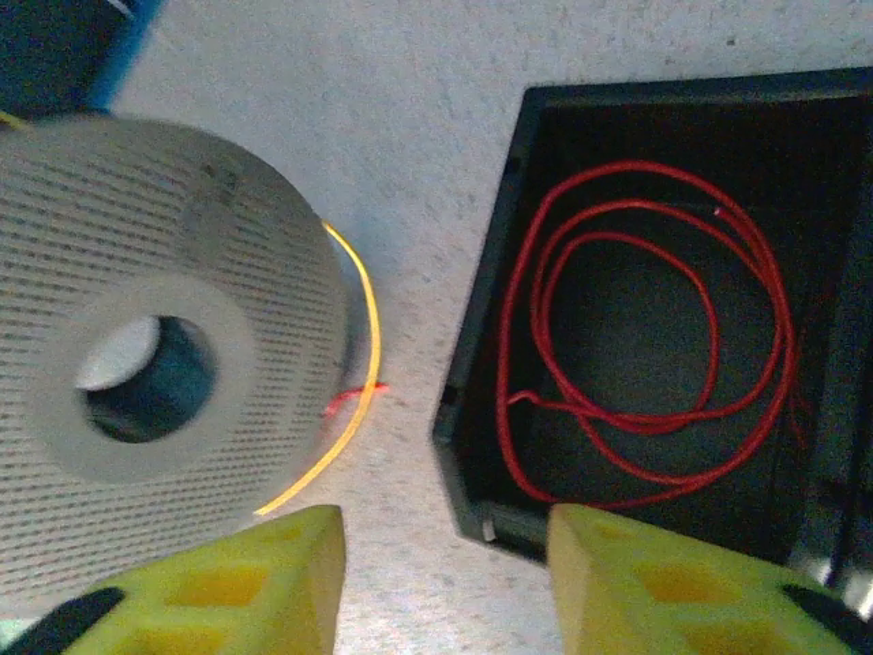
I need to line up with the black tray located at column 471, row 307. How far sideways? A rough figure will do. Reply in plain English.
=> About 1 cm right, I think.
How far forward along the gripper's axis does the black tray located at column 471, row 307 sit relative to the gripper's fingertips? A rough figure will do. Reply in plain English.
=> 11 cm ahead.
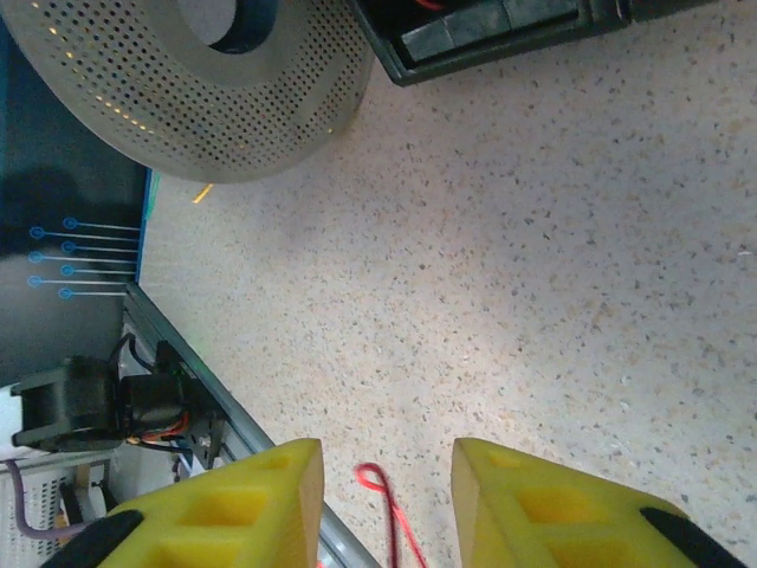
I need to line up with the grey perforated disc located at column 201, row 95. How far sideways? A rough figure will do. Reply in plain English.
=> About 10 cm left, I think.
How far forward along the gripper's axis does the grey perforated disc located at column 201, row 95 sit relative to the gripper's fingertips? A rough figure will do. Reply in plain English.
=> 20 cm ahead.
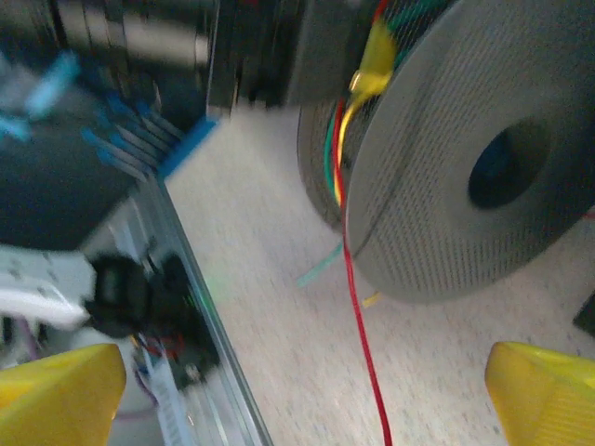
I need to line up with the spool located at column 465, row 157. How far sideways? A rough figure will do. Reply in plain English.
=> About 8 cm right, I think.
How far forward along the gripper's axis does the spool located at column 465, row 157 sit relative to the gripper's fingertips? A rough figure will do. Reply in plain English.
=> 10 cm ahead.
